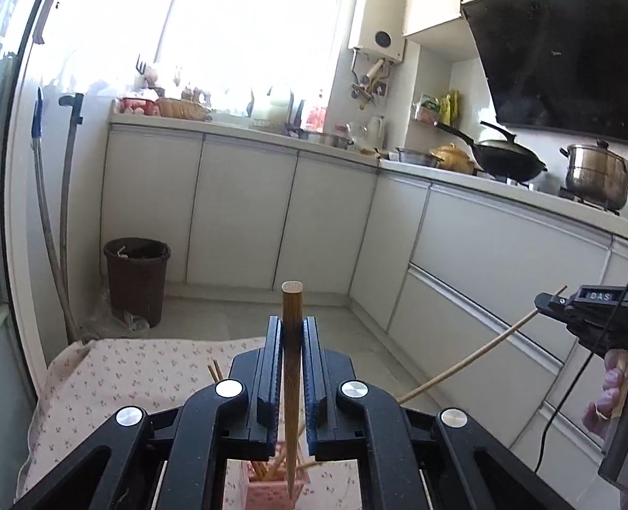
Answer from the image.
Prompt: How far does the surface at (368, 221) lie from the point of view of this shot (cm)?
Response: 152.6 cm

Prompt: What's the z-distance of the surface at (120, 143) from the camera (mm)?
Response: 1043 mm

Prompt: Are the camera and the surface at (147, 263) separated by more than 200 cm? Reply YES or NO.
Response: NO

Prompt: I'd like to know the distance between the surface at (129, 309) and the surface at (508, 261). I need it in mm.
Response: 1247 mm

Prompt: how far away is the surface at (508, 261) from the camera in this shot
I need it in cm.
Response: 79.1 cm

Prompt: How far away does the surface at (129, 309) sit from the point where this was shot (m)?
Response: 1.008 m

